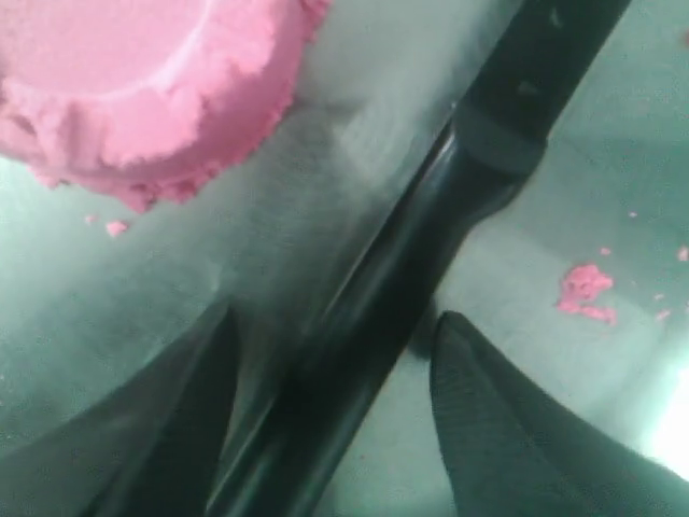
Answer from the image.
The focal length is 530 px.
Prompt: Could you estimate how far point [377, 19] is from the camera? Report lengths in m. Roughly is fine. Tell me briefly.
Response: 0.13 meters or so.

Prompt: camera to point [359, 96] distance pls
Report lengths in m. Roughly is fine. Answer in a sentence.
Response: It's about 0.13 meters away.

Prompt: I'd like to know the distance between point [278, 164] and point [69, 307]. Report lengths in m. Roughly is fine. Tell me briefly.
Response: approx 0.06 meters

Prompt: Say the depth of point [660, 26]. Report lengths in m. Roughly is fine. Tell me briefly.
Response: Maybe 0.13 meters.

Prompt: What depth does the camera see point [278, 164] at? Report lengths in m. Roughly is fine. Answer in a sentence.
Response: It's 0.13 meters away.

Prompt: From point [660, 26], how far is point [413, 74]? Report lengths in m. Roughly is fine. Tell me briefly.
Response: Straight line: 0.06 meters.

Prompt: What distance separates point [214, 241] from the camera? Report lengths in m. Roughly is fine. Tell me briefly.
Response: About 0.13 meters.

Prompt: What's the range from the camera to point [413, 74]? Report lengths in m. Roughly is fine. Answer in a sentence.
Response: Its depth is about 0.13 meters.

